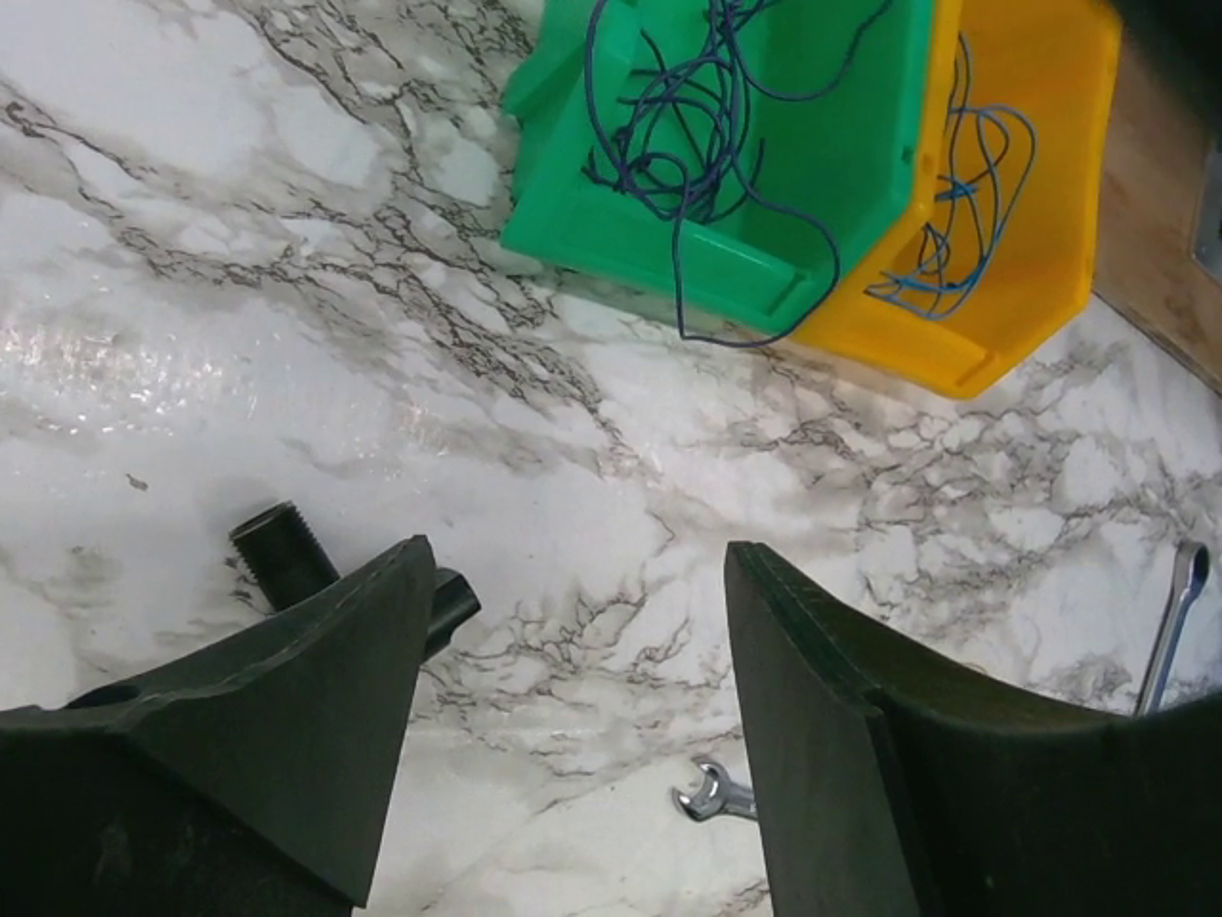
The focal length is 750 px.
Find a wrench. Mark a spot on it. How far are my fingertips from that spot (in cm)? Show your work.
Where the fingertips would meet: at (584, 562), depth: about 14.9 cm
Wrench: at (718, 797), depth: about 31.4 cm
Forward = object depth - fingertip depth = 31.4 - 14.9 = 16.5 cm
Right of the fingertips: about 5.0 cm
Down from the fingertips: about 12.0 cm
Total distance = sqrt(forward^2 + right^2 + down^2) = sqrt(16.5^2 + 5.0^2 + 12.0^2) = 21.0 cm
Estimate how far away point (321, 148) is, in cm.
22.6
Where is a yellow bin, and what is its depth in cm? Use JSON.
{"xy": [1045, 56], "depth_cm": 32.6}
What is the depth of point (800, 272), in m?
0.268
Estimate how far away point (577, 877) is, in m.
0.281
